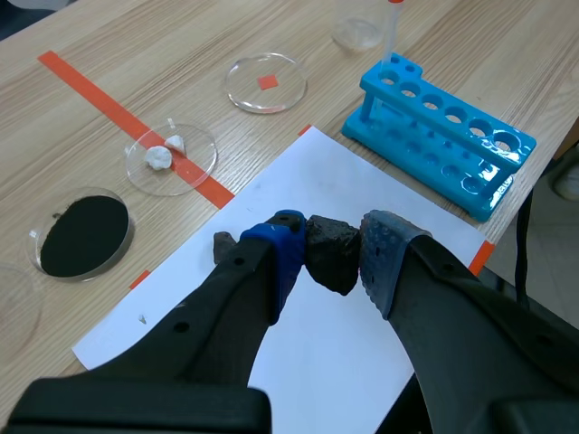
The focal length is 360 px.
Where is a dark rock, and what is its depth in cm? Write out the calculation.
Pixel: (332, 241)
Edge pixels: (333, 220), (333, 291)
Size in the image = 291 − 220 = 71 px
Actual size ≈ 3.0 cm
Distance = focal length × actual size ÷ size in the image = 360 × 3.0 ÷ 71 = 15.2 cm
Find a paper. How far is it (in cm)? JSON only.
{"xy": [332, 368], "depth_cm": 26.7}
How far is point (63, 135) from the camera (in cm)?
37.0
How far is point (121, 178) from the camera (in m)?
0.35
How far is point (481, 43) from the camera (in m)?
0.44
